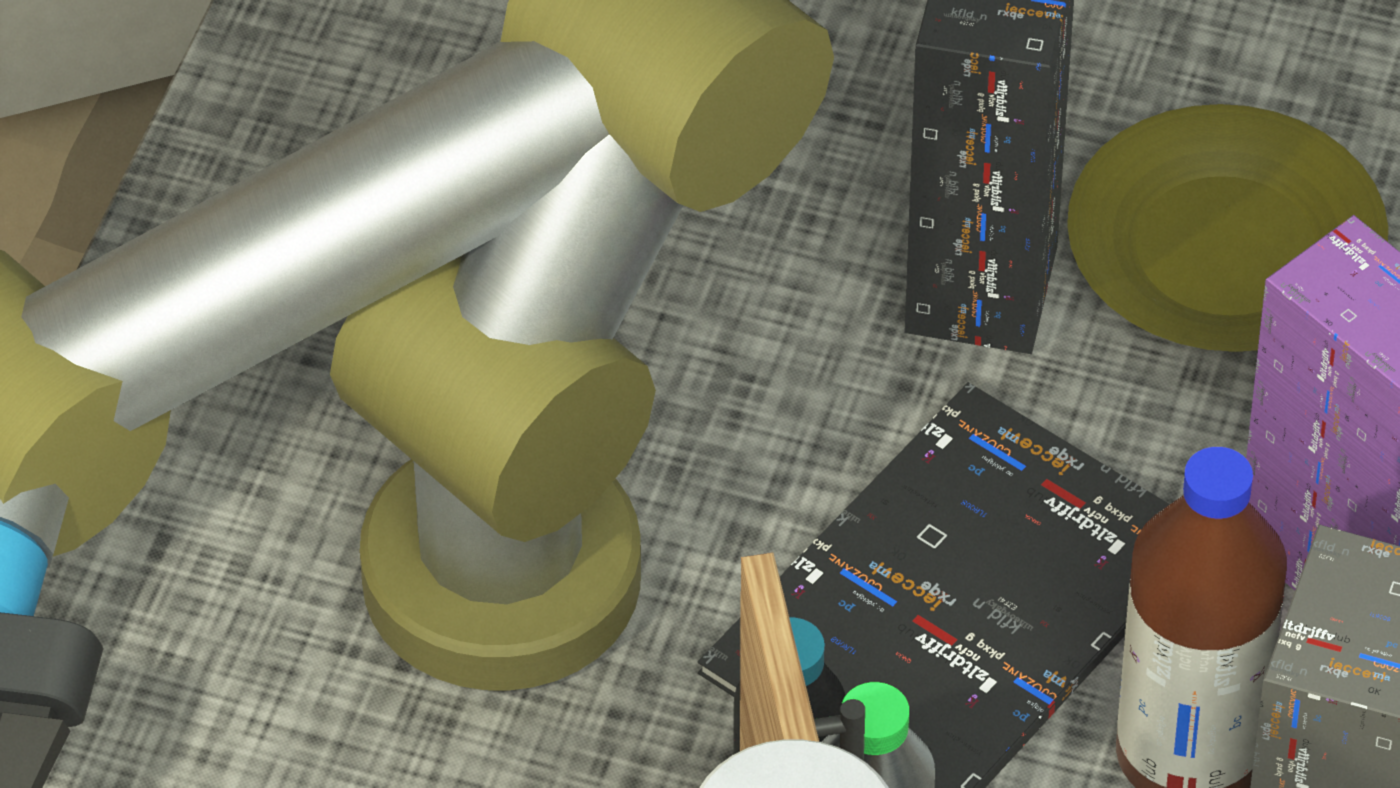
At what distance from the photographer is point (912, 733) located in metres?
2.768

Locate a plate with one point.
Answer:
[1210,217]

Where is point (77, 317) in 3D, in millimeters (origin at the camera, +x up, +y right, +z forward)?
(35, -282, 2813)

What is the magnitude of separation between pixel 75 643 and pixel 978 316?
515 mm

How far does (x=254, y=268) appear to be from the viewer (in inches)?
109.92

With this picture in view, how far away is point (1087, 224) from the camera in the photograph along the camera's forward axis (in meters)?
3.091

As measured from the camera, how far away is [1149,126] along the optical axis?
10.259ft

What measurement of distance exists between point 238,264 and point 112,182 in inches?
57.22

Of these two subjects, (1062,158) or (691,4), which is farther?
(1062,158)

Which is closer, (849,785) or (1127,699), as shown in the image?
(849,785)

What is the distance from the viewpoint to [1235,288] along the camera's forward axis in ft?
10.107

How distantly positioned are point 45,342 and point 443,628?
9.54 inches

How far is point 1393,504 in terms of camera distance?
2.853 m

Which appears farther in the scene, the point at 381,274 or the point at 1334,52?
the point at 1334,52

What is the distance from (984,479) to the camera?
3000 millimetres

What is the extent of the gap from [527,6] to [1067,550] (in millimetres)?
408

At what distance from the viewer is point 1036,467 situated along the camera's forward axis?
300.5cm

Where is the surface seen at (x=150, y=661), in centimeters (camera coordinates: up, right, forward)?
(-12.7, -26.0, 294.7)
